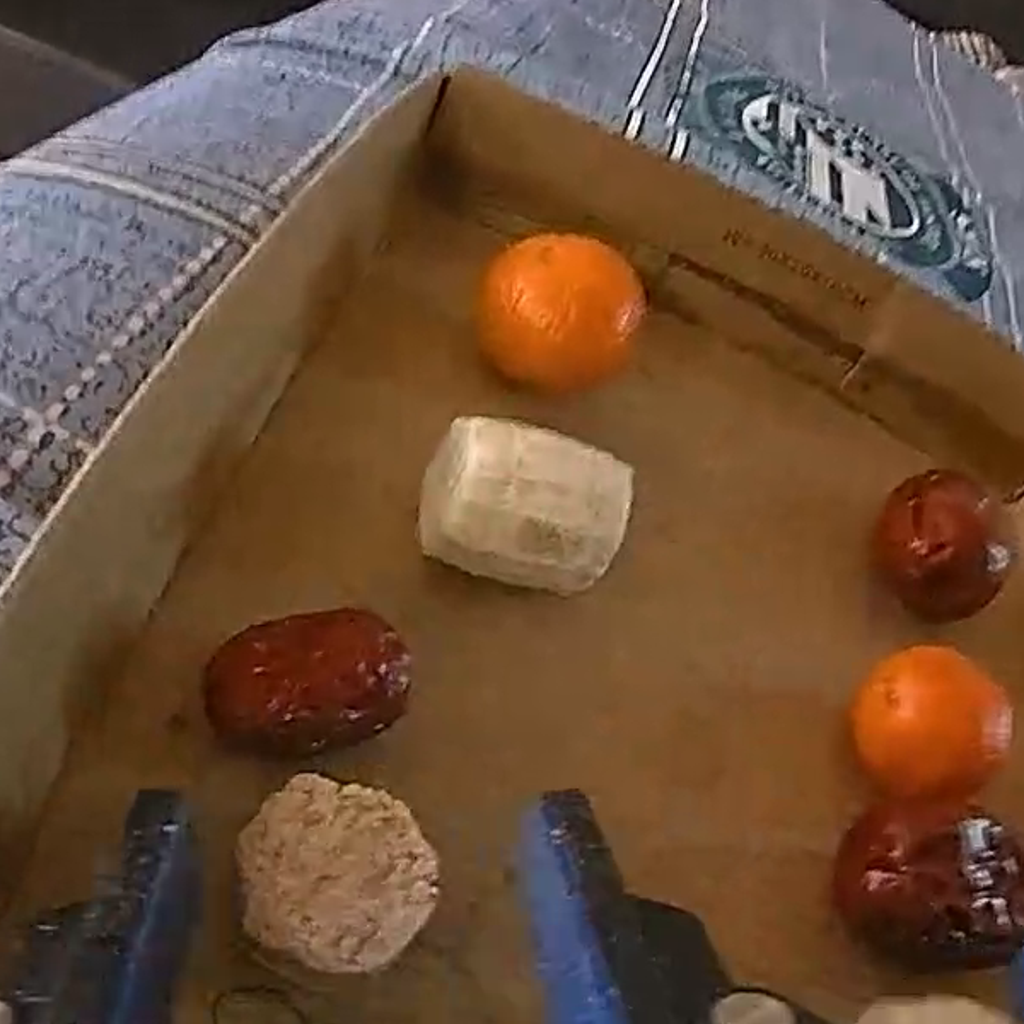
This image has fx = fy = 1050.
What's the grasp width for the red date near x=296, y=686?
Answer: ~0.8 in
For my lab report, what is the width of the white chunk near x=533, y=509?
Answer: ~1.3 in
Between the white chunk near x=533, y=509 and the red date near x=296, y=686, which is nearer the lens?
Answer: The red date
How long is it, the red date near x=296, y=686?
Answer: ~1.2 in
